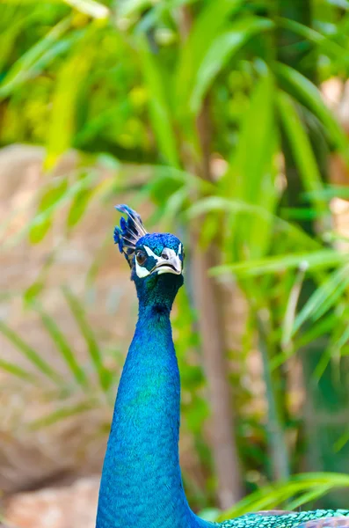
The bamboo leaf at (68, 100) sits 6 feet from the camera.
The distance between the lens and the sunlit leaf at (159, 105) is 6 feet.
